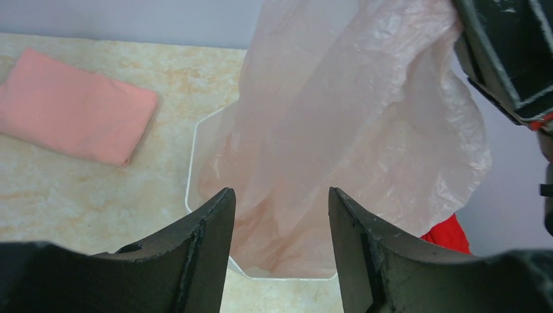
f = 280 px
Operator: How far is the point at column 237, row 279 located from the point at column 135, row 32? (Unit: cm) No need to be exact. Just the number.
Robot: 56
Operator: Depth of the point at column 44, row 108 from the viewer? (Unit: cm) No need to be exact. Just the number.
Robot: 47
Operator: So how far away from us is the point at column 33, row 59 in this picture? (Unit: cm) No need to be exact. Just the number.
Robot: 49
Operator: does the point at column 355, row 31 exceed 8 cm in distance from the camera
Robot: yes
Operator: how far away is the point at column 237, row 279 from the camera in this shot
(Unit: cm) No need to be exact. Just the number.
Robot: 52
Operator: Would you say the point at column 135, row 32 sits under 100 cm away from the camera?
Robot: yes
